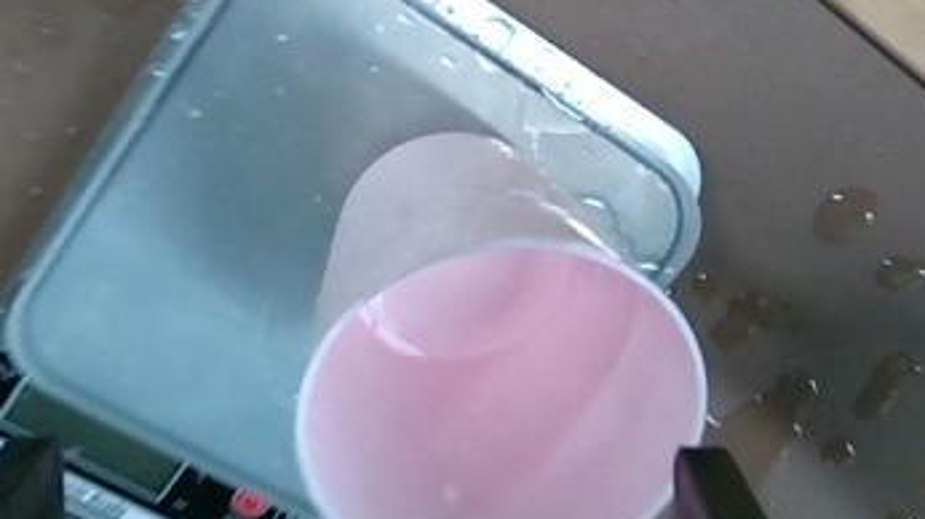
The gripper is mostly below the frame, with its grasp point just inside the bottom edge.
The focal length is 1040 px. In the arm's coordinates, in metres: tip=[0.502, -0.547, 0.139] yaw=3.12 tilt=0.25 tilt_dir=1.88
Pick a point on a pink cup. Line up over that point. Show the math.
Pink cup: at (495, 410)
Going straight down, the gripper lands at: (357, 166)
Error right in the image: about 0.031 m
Error up in the image: about -0.038 m
Image right, in the arm's axes = (cos(yaw), sin(yaw)) = (cos(3.12), sin(3.12)) = (-1.000, 0.022)
Image up, in the arm's axes = (-sin(yaw), cos(yaw)) = (-0.022, -1.000)
Move = error right * image right + error up * image up = 0.031 * (-1.000, 0.022) + (-0.038) * (-0.022, -1.000) = (-0.030, 0.039) m
New position = tip + move = (0.502, -0.547) + (-0.030, 0.039) = (0.472, -0.508) m
Length of the move = sqrt((-0.030)^2 + 0.039^2) = 0.049 m
Already lined up (within 0.02 m)? 0.049 >= 0.02, so no
